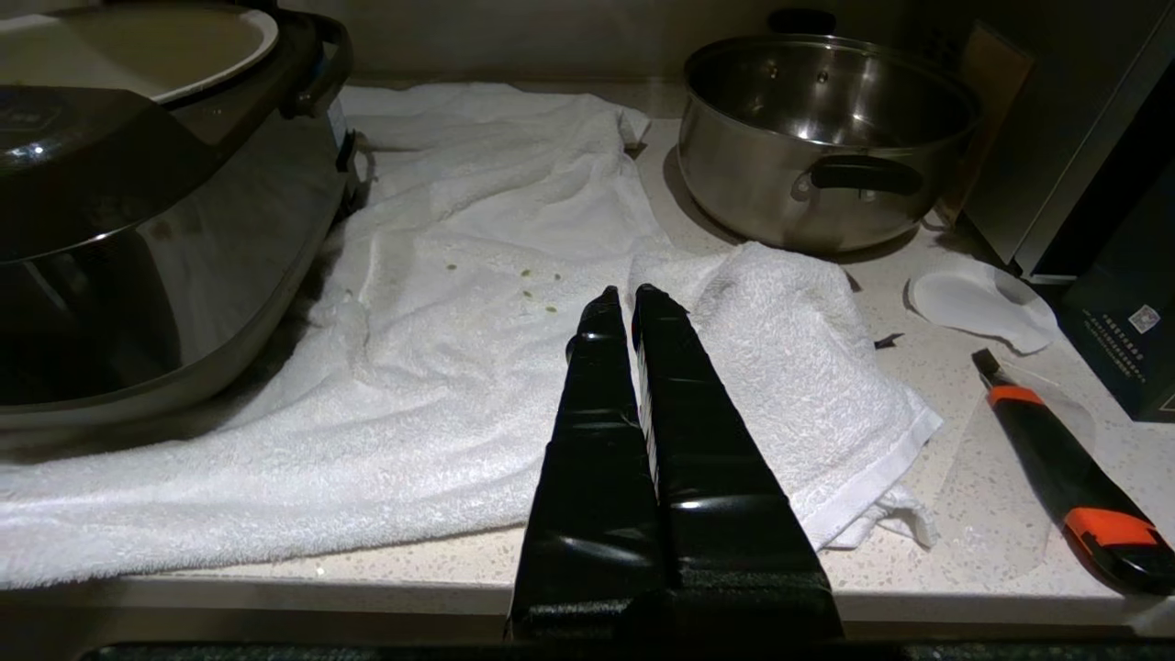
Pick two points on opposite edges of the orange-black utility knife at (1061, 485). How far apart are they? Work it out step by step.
Real size ≈ 4.3 cm
Edge pixels: (1040, 504), (1093, 457)
Apparent size = sqrt((1093 - 1040)^2 + (504 - 457)^2) = 71 px
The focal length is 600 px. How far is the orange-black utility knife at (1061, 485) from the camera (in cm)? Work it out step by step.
Distance = focal length * real size / apparent size = 600 * 4.3 / 71 = 36.3 cm
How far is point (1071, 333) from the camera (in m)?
0.47
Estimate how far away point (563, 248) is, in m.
0.50
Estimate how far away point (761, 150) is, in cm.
45.9
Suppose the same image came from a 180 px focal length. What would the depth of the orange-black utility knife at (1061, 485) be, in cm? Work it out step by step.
Distance = focal length * real size / apparent size = 180 * 4.3 / 71 = 10.9 cm
